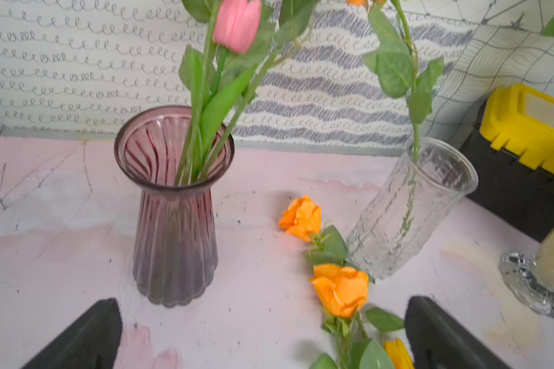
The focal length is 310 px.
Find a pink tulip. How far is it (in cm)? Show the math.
Location: (239, 13)
Edges: (217, 14), (258, 27)
Size in the image = √((258 - 217)² + (27 - 14)²) = 43 px
Real size ≈ 3.2 cm
Depth = focal length · real size / size in the image = 310 · 3.2 / 43 = 23.1 cm
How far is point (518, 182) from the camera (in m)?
0.513
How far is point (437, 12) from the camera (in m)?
0.490
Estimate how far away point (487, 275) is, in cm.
48.3
